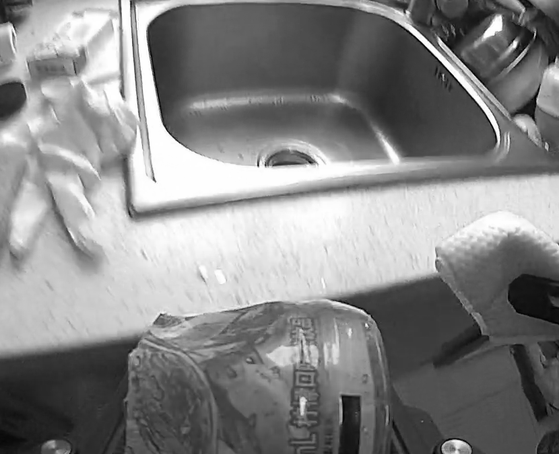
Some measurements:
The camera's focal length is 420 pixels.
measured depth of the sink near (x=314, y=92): 26.9 in
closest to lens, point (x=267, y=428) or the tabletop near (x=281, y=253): Point (x=267, y=428)
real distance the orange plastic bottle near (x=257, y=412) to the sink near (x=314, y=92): 26.2 in
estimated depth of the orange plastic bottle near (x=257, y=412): 3.0 in
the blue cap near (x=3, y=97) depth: 12.0 in
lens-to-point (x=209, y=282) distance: 10.1 in
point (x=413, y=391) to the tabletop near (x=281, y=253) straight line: 36.9 in
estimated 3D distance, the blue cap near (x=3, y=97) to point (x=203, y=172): 8.3 in
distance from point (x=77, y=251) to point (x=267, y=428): 8.8 in
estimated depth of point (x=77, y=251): 9.9 in
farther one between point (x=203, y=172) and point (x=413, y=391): Point (x=413, y=391)
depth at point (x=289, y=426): 2.9 in
